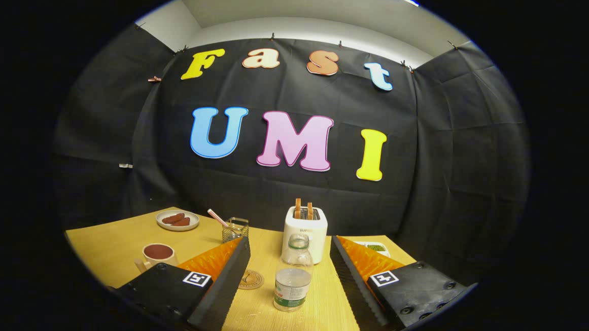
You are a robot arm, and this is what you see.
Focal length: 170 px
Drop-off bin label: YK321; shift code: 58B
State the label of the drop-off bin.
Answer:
The drop-off bin label is YK321.
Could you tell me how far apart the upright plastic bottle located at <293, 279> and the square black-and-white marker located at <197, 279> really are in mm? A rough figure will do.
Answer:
approx 201 mm
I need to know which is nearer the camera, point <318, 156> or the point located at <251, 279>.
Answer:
I'd say the point located at <251, 279>.
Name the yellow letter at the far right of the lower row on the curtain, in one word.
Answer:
I
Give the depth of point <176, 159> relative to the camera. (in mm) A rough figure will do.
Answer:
Estimated at 755 mm.
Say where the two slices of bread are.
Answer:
In the white toaster
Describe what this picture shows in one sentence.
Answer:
A fisheye view shows a two-jawed gripper over a wooden table with a white toaster, a mug, a plate of food and other items, in front of a black curtain with colorful letters on it.
